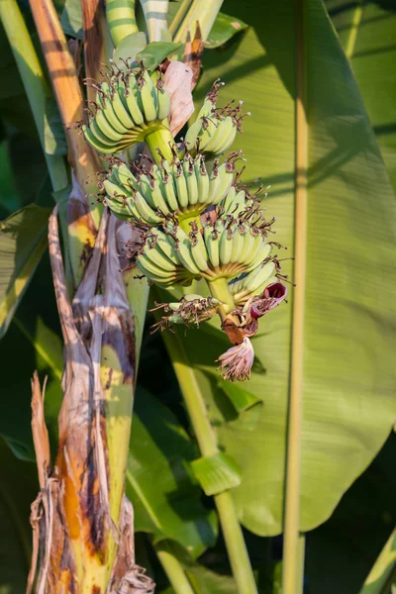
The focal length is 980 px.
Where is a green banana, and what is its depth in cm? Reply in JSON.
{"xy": [148, 97], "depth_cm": 206.8}
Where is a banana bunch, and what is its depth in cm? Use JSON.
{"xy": [203, 252], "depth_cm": 191.2}
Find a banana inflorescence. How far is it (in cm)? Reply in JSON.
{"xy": [187, 208], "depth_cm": 199.0}
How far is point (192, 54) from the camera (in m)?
2.82
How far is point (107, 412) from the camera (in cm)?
260.4
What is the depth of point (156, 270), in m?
2.02
